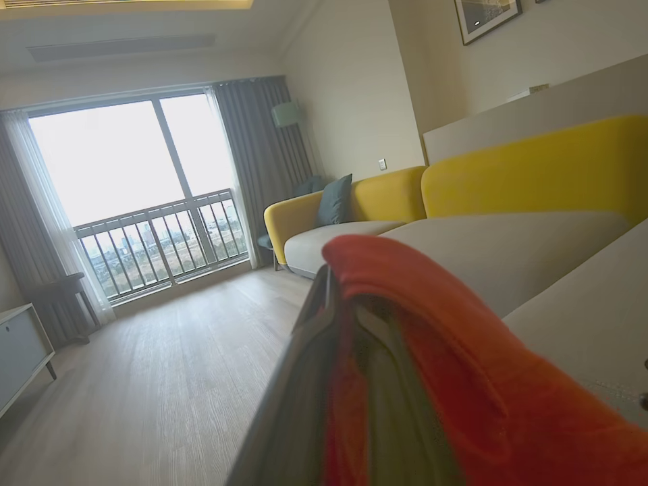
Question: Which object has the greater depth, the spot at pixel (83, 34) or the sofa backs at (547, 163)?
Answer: It would be the spot at pixel (83, 34).

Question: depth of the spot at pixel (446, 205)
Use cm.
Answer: I'd say 188.9cm.

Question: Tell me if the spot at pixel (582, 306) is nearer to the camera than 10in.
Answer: No

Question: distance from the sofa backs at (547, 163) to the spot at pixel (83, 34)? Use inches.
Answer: Looks like 138.3in.

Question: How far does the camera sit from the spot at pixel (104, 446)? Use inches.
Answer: That's 51.5in.

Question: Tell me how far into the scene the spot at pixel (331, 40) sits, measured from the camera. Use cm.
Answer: Roughly 295.0cm from the viewpoint.

